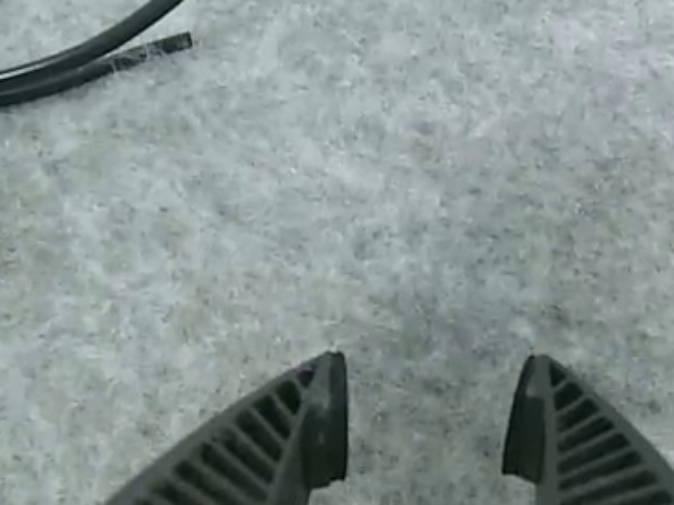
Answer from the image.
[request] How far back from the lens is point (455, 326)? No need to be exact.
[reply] approx. 18 centimetres
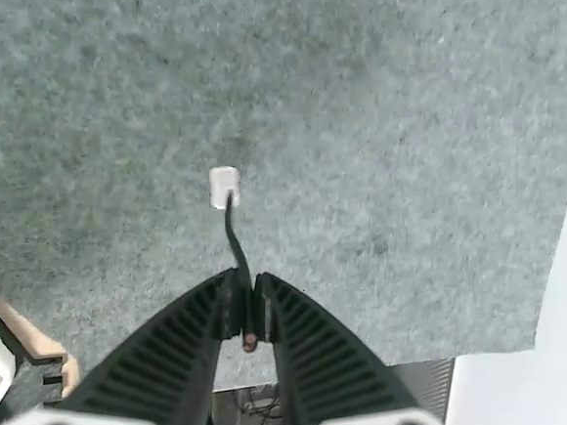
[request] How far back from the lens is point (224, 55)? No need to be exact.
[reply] approx. 25 centimetres
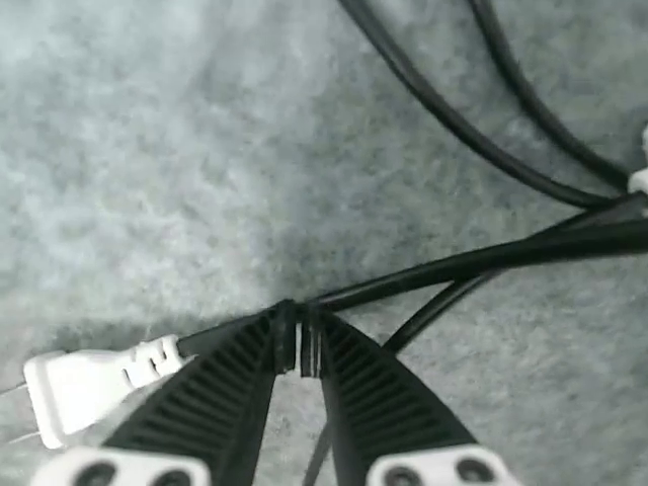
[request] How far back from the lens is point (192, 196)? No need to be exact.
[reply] approx. 11 centimetres
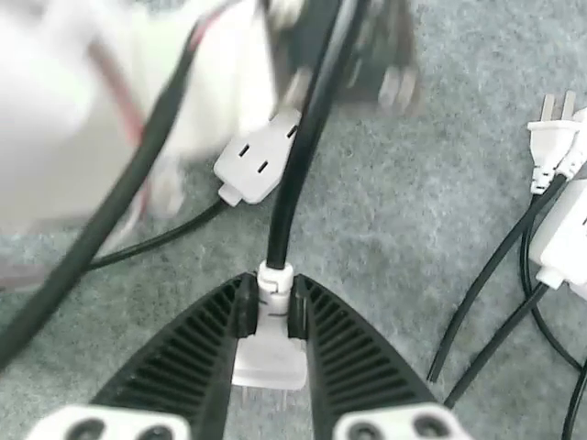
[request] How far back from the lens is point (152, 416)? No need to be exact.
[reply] approx. 7 centimetres
